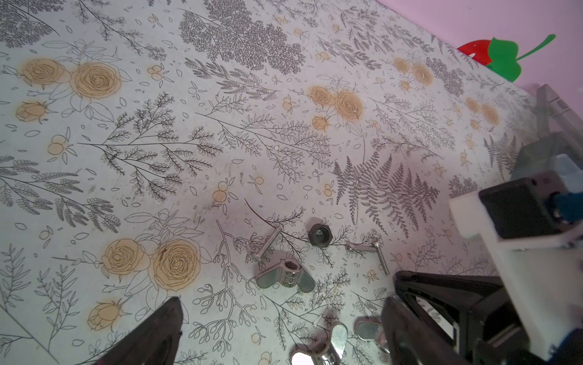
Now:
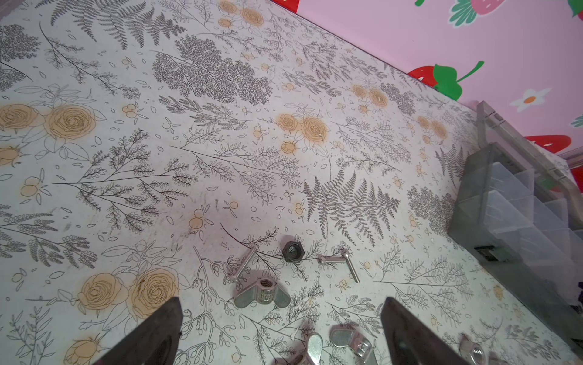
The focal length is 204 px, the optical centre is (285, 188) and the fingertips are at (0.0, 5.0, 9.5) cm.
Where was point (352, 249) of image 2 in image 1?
[384, 239]
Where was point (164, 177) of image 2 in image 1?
[188, 145]
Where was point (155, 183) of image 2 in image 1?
[180, 151]
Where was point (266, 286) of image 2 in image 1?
[291, 269]
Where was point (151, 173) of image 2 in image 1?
[175, 140]
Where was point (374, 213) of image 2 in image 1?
[410, 202]
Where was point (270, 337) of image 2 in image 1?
[292, 322]
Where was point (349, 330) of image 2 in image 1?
[376, 324]
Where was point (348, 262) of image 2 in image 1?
[378, 251]
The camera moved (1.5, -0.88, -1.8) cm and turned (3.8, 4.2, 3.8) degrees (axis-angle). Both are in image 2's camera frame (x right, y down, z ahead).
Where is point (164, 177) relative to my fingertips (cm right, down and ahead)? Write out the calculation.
In image 1: (188, 145)
Lens distortion: small, but non-square pixels can throw off triangulation
Depth by eye: about 21.7 cm
Right of the camera = (x - centre x) * depth / focal length = (164 - 285) * 21.7 / 204 = -12.9 cm
Down from the camera = (y - centre y) * depth / focal length = (177 - 188) * 21.7 / 204 = -1.2 cm
From the fingertips = (right, down, depth) - fingertips = (-12.9, -1.2, 21.7) - (0.0, 5.0, 9.5) = (-12.9, -6.2, 12.2) cm
Would the fingertips close on that exact spot? no
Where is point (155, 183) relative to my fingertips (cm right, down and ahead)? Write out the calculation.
In image 1: (180, 151)
Lens distortion: small, but non-square pixels can throw off triangulation
Depth by eye: about 21.3 cm
Right of the camera = (x - centre x) * depth / focal length = (155 - 285) * 21.3 / 204 = -13.6 cm
Down from the camera = (y - centre y) * depth / focal length = (183 - 188) * 21.3 / 204 = -0.5 cm
From the fingertips = (right, down, depth) - fingertips = (-13.6, -0.5, 21.3) - (0.0, 5.0, 9.5) = (-13.6, -5.5, 11.8) cm
Would the fingertips close on that exact spot? no
